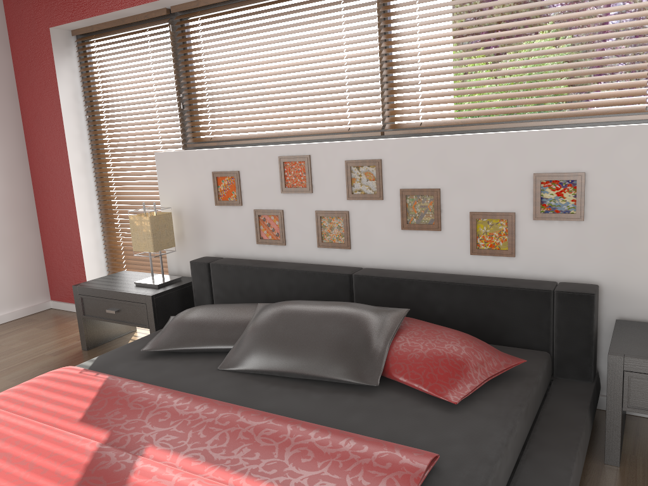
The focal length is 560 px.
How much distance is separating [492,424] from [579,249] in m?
0.97

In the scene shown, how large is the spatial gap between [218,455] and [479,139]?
1.69 m

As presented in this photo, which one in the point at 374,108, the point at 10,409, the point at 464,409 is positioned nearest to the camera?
the point at 464,409

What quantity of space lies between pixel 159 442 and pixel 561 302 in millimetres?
1600

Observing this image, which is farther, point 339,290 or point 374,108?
point 374,108

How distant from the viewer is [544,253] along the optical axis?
243 centimetres

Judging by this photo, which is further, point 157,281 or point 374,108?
point 157,281

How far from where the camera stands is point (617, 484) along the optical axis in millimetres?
1924

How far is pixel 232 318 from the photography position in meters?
2.58

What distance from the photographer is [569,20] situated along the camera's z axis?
8.24ft

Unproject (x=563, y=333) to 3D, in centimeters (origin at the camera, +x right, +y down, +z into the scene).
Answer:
(97, 37, 227)

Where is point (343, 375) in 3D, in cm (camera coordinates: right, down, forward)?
(7, 49, 208)

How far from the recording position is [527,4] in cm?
254

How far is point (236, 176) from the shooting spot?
3207 mm

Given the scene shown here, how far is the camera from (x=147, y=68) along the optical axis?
3792 millimetres

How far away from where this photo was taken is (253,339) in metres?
2.31

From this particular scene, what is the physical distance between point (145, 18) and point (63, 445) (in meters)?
2.90

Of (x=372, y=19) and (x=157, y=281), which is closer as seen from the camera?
(x=372, y=19)

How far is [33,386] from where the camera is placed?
2.22 meters

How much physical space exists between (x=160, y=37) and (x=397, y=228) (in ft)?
7.19

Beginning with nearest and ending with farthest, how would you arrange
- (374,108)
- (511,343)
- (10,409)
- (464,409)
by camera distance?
(464,409)
(10,409)
(511,343)
(374,108)

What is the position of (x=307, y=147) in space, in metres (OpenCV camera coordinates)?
(-0.08, -0.50, 2.94)

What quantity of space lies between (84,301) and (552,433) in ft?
9.02
